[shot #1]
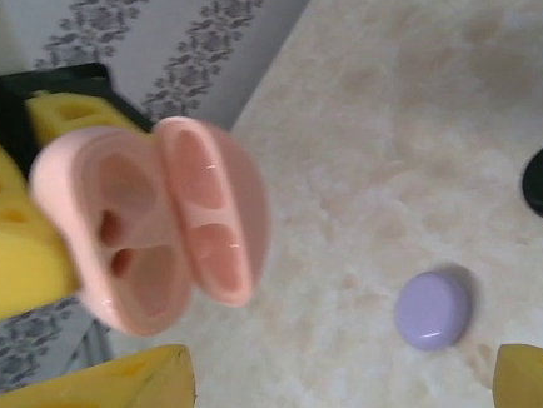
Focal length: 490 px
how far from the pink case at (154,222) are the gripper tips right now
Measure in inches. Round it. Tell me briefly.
About 2in straight-line.
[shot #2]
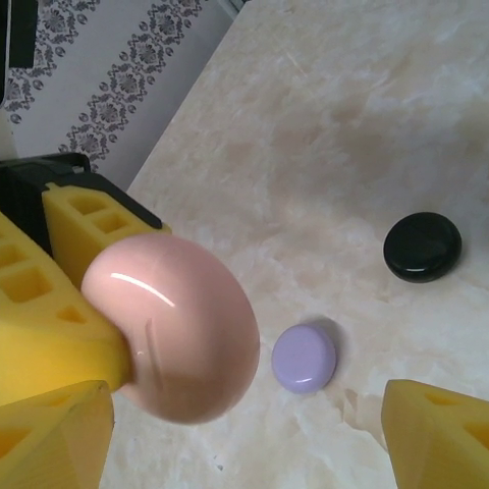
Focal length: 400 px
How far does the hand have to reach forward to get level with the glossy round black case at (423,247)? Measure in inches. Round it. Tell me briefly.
6in.
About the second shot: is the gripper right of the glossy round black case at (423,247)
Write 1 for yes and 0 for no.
0
